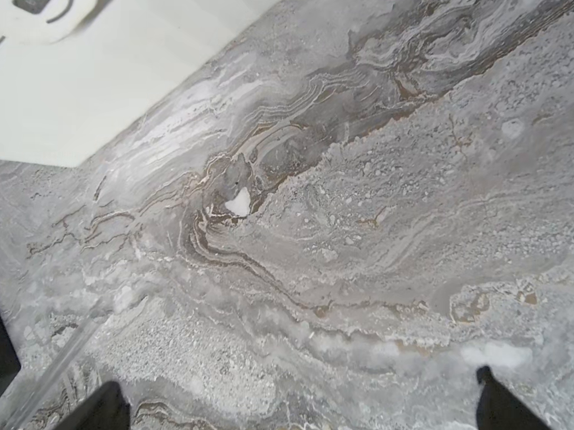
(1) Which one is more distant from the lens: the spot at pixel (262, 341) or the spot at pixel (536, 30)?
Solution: The spot at pixel (262, 341).
